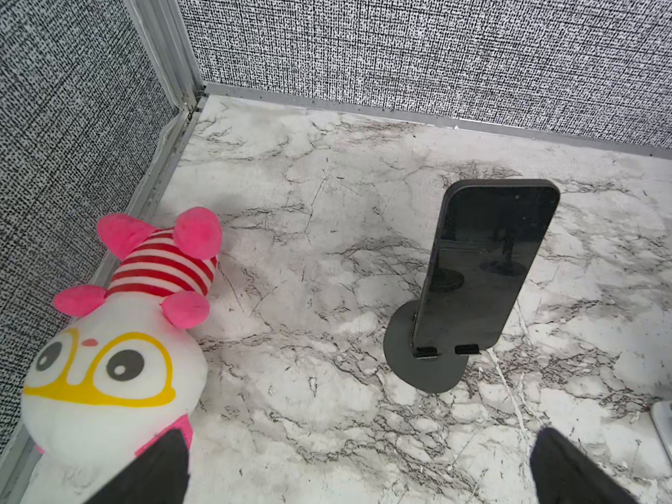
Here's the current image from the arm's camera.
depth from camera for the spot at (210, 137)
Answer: 18 inches, roughly.
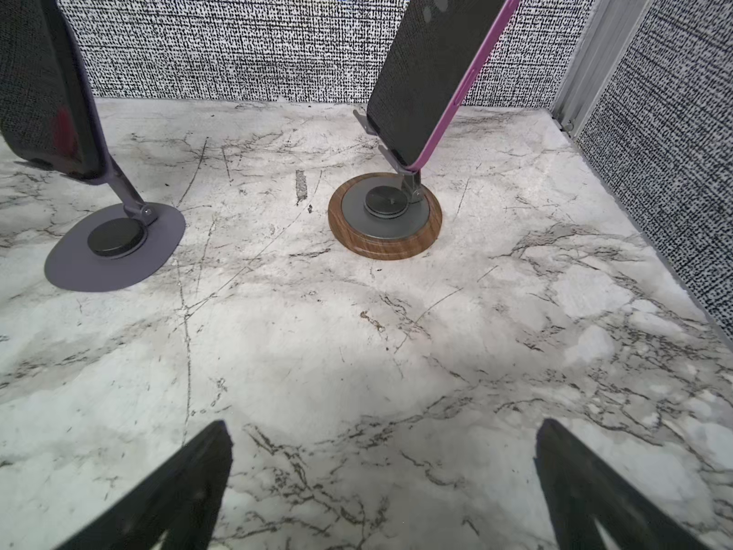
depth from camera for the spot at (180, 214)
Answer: 10 inches, roughly.
